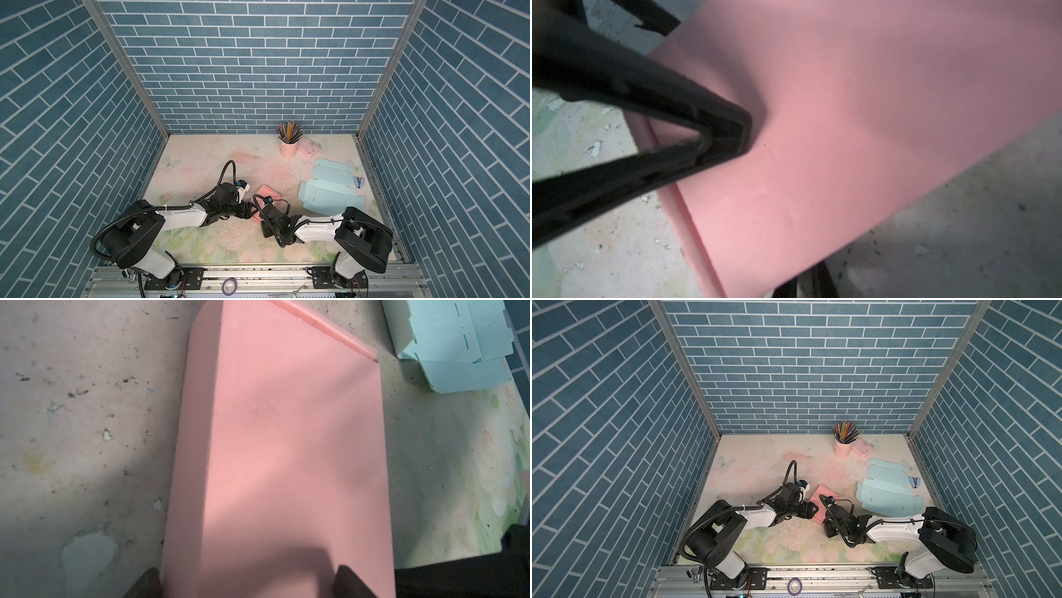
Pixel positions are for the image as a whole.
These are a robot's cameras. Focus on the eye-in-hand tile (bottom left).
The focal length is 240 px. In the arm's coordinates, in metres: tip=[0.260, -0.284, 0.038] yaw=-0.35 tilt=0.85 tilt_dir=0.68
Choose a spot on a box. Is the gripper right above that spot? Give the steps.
Box: pixel (283, 446)
Where the gripper would land: (243, 579)
Error right in the picture ≈ 0.009 m
Error up in the picture ≈ 0.047 m
Picture right, in the arm's axes = (cos(yaw), sin(yaw)) = (cos(-0.35), sin(-0.35)) = (0.939, -0.343)
Picture up, in the arm's axes = (-sin(yaw), cos(yaw)) = (0.343, 0.939)
Move = error right × picture right + error up × picture up = 0.009 × (0.939, -0.343) + 0.047 × (0.343, 0.939) = (0.025, 0.041) m
Goal = tip + move = (0.260, -0.284) + (0.025, 0.041) = (0.285, -0.243) m
Length of the move = √(0.025² + 0.041²) = 0.048 m
Lined up (within 0.02 m)? 0.048 ≥ 0.02, so no
